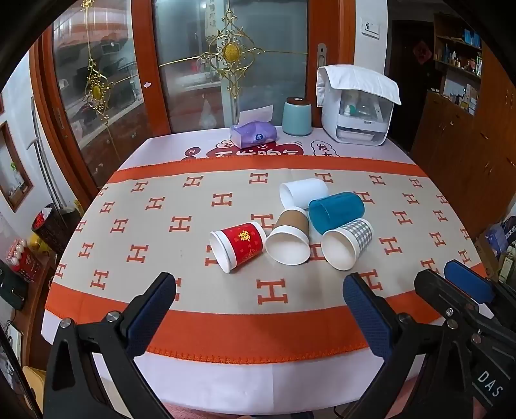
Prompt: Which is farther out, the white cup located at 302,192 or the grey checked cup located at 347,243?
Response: white cup

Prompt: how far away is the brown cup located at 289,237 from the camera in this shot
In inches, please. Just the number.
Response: 11.7

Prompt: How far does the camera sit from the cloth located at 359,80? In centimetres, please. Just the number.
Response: 46.6

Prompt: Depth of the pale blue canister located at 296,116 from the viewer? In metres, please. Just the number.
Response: 0.628

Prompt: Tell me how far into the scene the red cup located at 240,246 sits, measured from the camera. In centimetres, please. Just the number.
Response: 29.3

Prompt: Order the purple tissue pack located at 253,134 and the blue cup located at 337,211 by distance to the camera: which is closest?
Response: blue cup

